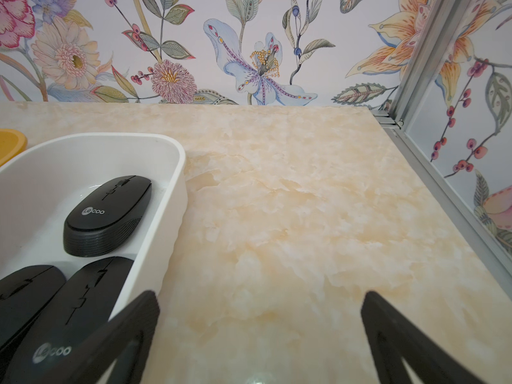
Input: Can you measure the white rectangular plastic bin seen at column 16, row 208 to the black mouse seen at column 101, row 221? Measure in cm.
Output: 9.0cm
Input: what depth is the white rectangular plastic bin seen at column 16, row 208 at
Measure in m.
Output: 0.206m
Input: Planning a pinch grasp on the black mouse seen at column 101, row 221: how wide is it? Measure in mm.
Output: 58mm
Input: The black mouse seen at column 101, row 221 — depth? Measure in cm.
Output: 19.6cm
